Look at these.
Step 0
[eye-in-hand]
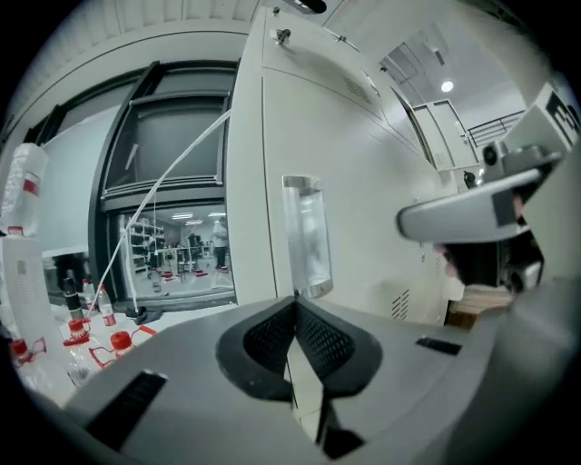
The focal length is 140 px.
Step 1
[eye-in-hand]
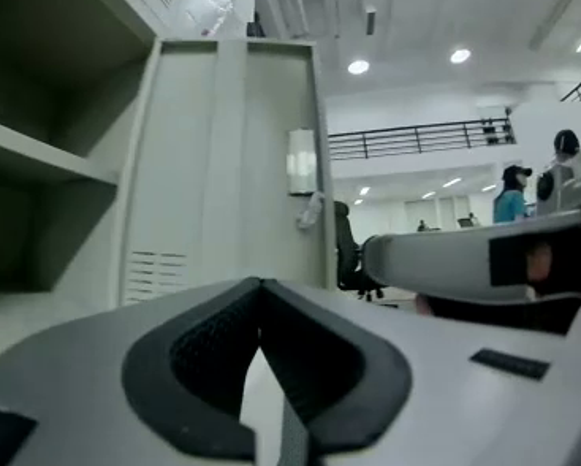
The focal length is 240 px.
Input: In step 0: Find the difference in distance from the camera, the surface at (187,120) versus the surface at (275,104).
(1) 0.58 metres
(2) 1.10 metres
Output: 1
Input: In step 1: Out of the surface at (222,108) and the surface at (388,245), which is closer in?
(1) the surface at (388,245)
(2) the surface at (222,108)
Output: 1
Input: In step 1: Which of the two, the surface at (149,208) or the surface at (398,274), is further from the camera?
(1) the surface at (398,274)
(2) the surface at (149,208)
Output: 2
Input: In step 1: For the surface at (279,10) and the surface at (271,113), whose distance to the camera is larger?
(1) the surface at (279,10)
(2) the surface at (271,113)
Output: 1
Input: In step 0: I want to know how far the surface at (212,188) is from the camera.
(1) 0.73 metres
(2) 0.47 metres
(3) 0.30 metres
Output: 1
